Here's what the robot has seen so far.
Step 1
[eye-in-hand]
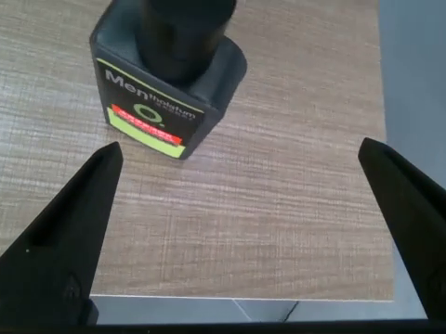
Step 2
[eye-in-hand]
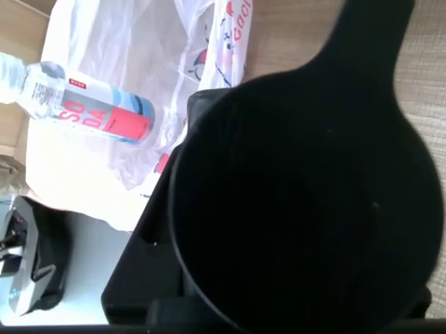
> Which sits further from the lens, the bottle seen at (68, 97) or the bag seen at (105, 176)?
The bag
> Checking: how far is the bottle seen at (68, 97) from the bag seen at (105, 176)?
About 89 millimetres
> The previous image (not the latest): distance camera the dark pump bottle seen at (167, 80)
About 119 millimetres
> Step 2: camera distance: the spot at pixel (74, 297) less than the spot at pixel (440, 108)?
Nope
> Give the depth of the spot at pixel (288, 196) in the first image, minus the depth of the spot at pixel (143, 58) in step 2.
-192 millimetres
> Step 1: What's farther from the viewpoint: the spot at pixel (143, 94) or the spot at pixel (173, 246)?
The spot at pixel (173, 246)
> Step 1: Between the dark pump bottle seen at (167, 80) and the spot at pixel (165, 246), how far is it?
About 124 millimetres
